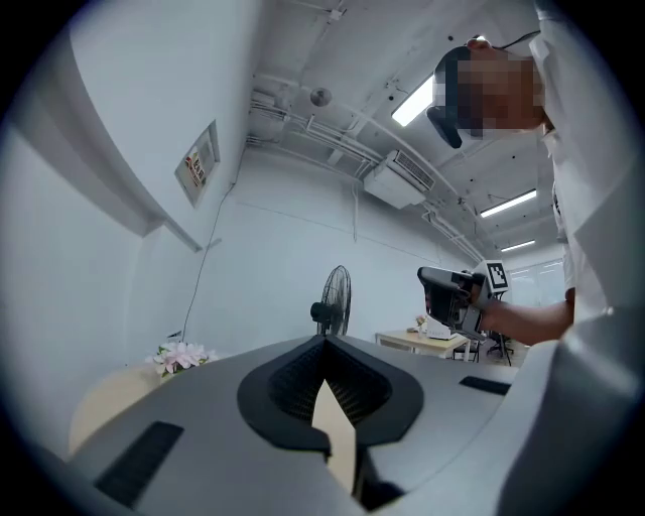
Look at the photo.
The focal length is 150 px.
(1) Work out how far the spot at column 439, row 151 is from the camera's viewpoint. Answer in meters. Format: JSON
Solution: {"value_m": 1.85}
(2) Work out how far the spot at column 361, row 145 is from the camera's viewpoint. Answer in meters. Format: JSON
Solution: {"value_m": 1.81}
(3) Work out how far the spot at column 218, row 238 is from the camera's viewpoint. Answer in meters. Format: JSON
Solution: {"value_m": 1.47}
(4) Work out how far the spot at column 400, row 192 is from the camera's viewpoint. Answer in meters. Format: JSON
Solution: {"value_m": 2.24}
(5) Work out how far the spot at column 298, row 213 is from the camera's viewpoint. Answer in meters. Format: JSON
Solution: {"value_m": 1.96}
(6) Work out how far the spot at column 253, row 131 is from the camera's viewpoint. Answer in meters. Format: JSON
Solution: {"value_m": 1.61}
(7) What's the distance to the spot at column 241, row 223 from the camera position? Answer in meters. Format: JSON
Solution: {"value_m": 1.64}
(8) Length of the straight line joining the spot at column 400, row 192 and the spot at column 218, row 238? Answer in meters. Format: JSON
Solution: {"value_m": 2.69}
